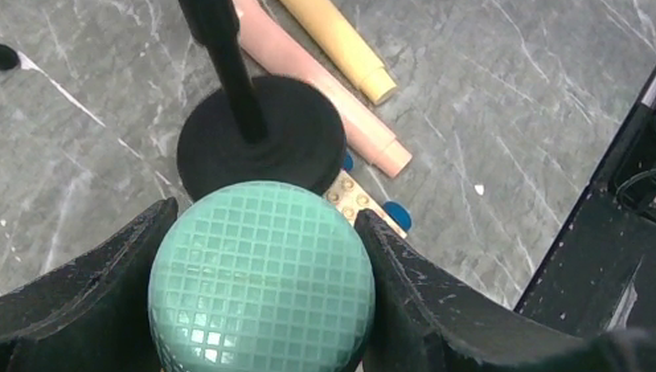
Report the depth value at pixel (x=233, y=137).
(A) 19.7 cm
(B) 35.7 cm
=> B
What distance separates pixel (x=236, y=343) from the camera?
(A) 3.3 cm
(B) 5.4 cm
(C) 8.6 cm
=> C
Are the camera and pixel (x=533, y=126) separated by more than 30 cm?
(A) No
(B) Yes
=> B
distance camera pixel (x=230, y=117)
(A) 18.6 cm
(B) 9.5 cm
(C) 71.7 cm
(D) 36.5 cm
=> D
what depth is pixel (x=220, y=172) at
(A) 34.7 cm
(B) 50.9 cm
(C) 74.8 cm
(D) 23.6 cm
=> A
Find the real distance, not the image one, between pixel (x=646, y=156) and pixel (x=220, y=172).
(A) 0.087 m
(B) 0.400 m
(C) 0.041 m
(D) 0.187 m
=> B
